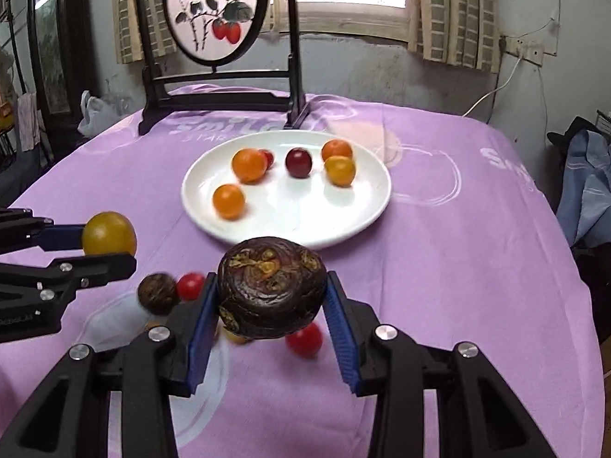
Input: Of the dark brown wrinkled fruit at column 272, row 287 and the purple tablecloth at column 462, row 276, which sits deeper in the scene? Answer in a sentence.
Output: I think the purple tablecloth.
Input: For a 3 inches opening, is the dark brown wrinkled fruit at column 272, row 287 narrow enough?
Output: yes
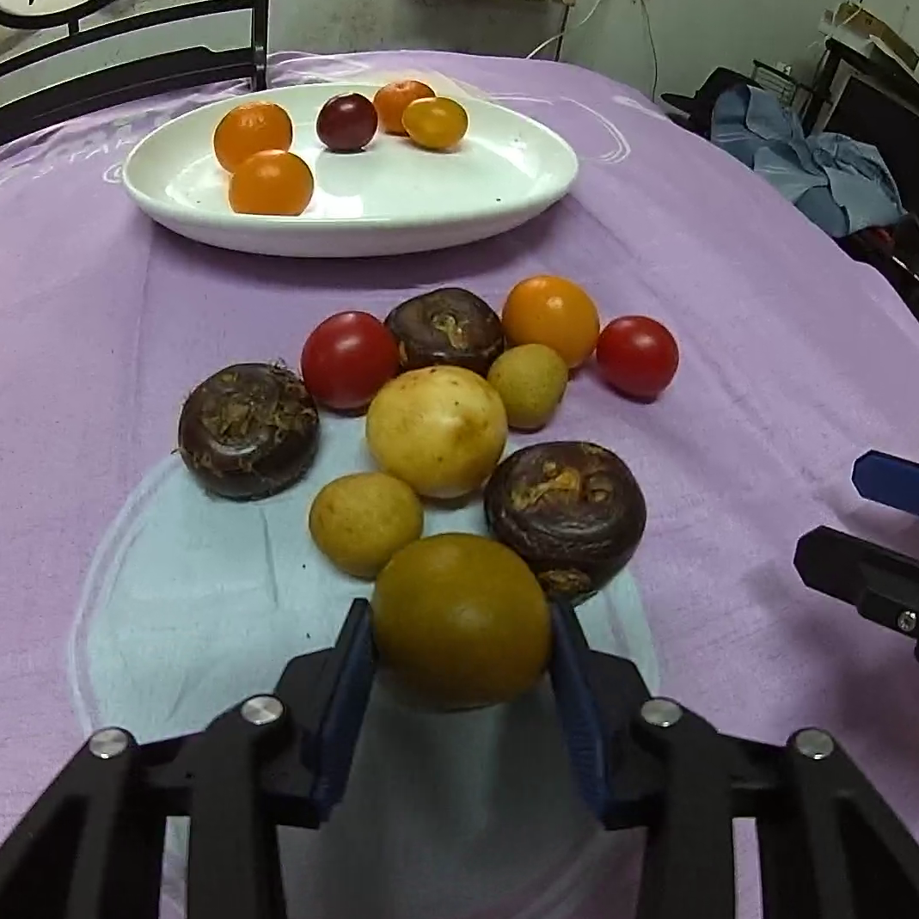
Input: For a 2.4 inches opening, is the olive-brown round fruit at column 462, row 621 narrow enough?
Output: yes
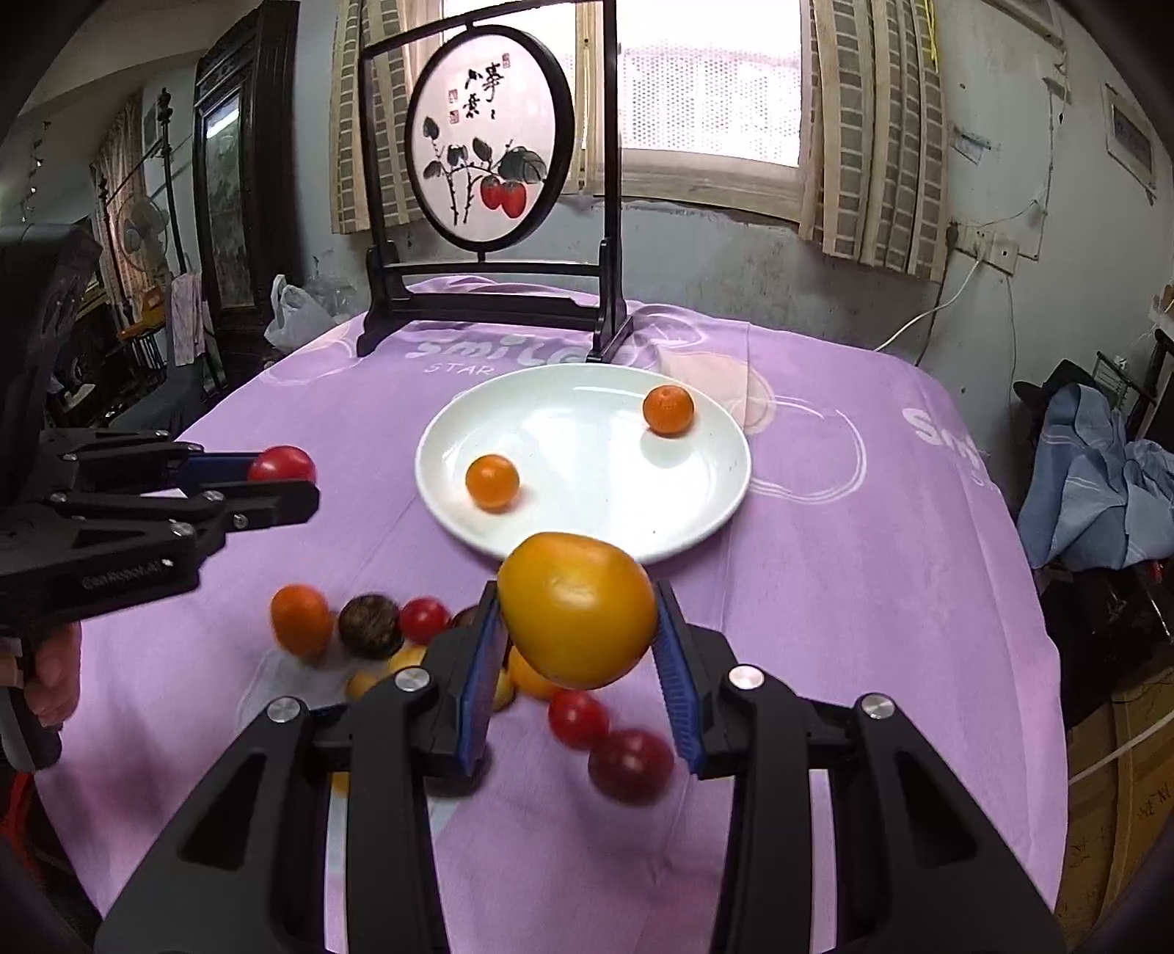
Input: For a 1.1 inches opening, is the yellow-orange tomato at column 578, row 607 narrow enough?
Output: no
